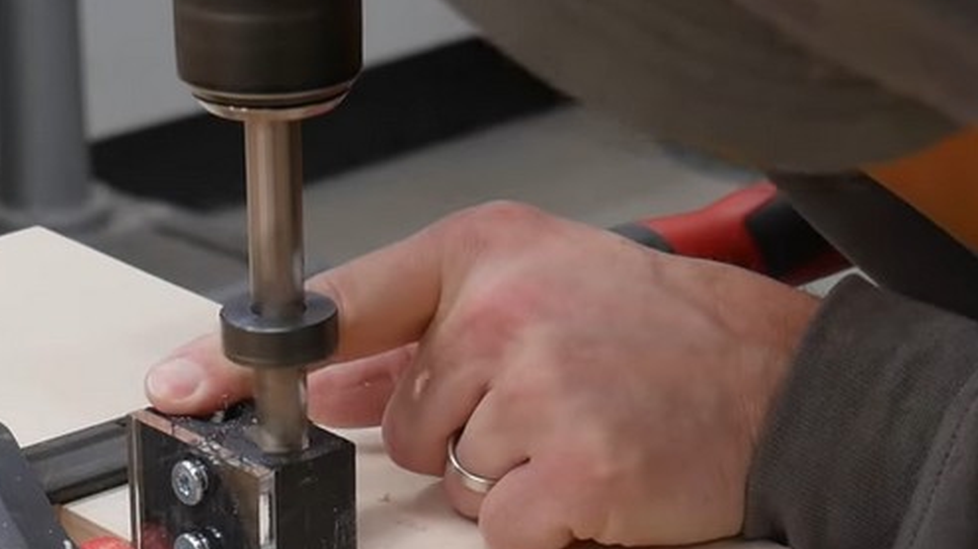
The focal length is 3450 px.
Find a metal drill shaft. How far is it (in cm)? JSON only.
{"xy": [275, 267], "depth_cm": 64.0}
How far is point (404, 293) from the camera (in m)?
0.71
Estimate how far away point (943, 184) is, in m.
0.73
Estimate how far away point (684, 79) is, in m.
0.46
